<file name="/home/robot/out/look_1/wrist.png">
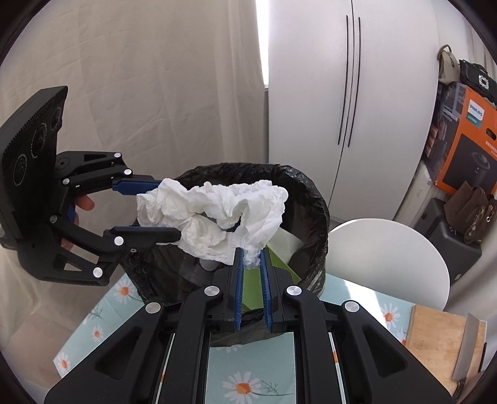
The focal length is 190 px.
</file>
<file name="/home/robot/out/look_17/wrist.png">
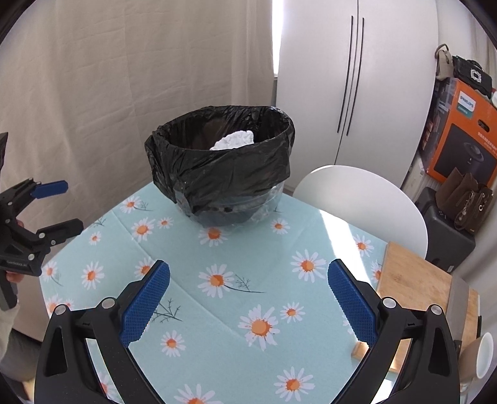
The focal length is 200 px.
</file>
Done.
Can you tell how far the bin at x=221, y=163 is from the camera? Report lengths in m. That's 0.246 m.
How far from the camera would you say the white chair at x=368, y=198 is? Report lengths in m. About 0.420 m.
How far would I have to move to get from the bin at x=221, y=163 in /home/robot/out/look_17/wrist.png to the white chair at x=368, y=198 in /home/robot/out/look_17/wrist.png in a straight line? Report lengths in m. I'd say 0.374 m.
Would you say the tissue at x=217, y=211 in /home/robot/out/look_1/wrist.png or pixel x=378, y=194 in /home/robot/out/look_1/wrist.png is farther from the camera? Pixel x=378, y=194 in /home/robot/out/look_1/wrist.png is the more distant one.
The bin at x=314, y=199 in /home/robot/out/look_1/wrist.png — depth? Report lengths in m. I'd estimate 0.220 m.
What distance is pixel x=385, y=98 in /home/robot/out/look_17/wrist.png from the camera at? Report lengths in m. I'd say 0.799 m.
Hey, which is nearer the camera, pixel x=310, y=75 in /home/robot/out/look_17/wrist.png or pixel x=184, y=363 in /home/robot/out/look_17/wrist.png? Pixel x=184, y=363 in /home/robot/out/look_17/wrist.png is the nearer one.
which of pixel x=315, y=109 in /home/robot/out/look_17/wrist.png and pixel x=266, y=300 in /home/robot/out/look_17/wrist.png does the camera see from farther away My answer is pixel x=315, y=109 in /home/robot/out/look_17/wrist.png.
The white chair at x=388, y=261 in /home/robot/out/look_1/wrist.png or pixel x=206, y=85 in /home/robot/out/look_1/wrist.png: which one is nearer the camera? The white chair at x=388, y=261 in /home/robot/out/look_1/wrist.png is closest.
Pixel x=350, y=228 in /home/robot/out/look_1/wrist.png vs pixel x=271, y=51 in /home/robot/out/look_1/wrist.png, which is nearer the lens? Pixel x=350, y=228 in /home/robot/out/look_1/wrist.png.
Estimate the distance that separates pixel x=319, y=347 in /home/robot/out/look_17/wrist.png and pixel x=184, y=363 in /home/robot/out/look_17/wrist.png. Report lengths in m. Roughly 0.193 m.
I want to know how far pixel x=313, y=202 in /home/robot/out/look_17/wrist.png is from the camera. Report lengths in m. Looks like 0.488 m.
